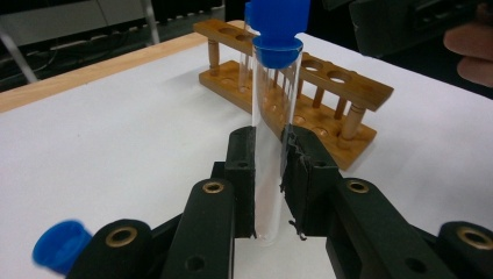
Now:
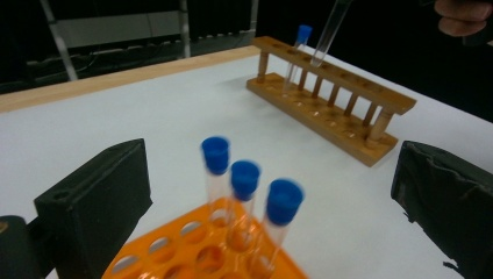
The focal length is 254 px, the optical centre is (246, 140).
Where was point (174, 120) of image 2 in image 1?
[109, 136]
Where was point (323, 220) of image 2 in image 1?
[287, 254]
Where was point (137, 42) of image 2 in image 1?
[101, 31]
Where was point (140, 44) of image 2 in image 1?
[104, 33]
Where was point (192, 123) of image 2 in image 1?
[130, 138]
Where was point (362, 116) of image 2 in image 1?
[333, 107]
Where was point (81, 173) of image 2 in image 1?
on the gripper
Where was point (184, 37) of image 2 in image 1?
[149, 21]
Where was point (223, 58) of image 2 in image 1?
[178, 46]
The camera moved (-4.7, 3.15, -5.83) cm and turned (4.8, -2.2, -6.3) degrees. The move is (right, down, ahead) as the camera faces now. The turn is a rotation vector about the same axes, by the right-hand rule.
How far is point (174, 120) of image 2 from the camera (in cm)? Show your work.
Match in image 1: (109, 136)
Lens distortion: small
With the camera's turn undone = (109, 136) rotated by (-4.8, 2.2, 6.3) degrees = (121, 143)
Parallax in x = 121 - 174 = -53 px
Pixels from centre = 121 - 246 = -125 px
Depth = (focal length × move right - pixels from centre × move ahead) / parallax = (254 × (-4.7) - (-125) × (-5.83)) / (-53) = (-1193.8 - 728.75) / (-53) = -1922.55 / (-53) = 36.3 cm
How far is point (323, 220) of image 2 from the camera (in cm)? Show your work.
Match in image 1: (287, 254)
Lens distortion: small
With the camera's turn undone = (287, 254) rotated by (-4.8, 2.2, 6.3) degrees = (284, 286)
Parallax in y = 286 - 220 = 66 px
Pixels from centre = 286 - 140 = 146 px
Depth = (focal length × move down - pixels from centre × move ahead) / parallax = (254 × 3.15 - 146 × (-5.83)) / 66 = (800.1 - (-851.18)) / 66 = 1651.28 / 66 = 25.0 cm
